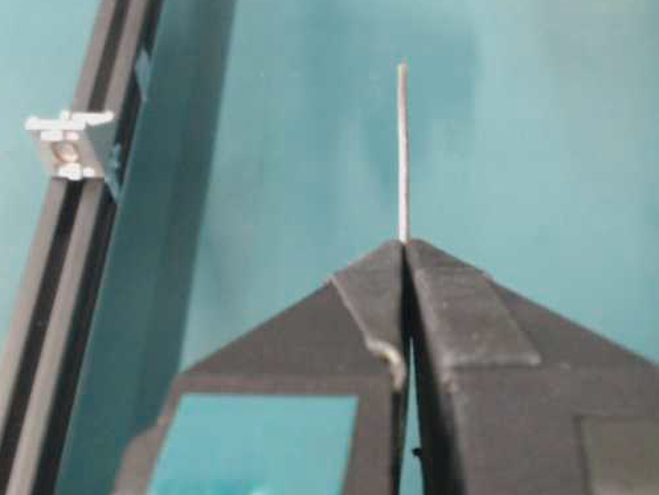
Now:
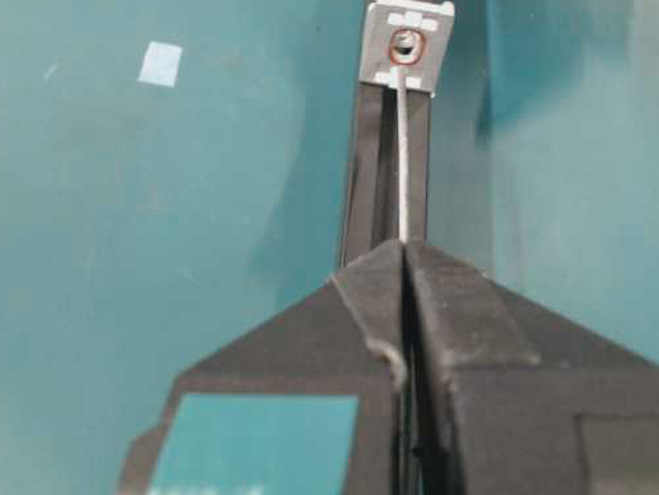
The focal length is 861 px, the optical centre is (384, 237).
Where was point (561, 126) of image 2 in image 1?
[266, 172]
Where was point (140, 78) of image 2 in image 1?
out of view
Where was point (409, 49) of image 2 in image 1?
[70, 153]
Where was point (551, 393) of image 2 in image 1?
on the gripper
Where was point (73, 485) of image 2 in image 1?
out of view
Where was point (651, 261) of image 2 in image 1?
[319, 277]
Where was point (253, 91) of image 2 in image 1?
[16, 179]
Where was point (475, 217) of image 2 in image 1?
[180, 259]
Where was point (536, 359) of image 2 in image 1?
on the gripper
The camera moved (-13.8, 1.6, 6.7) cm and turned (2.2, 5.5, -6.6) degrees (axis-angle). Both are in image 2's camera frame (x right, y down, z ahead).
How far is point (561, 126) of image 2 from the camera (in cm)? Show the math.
Same point in image 1: (266, 172)
Lens distortion: small
Corrected for the turn = (266, 172) rotated by (-2.2, -5.5, 6.6) degrees = (188, 186)
Parallax in x = 188 - 561 = -373 px
Pixels from centre = 188 - 384 = -196 px
Depth = (focal length * move right - pixels from centre * move ahead) / parallax = (861 * (-13.8) - (-196) * 6.7) / (-373) = (-11881.8 - (-1313.2)) / (-373) = -10568.6 / (-373) = 28.3 cm
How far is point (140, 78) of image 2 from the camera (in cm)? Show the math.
Same point in image 1: out of view, so can't triangulate
Depth by eye ~ 26.0 cm
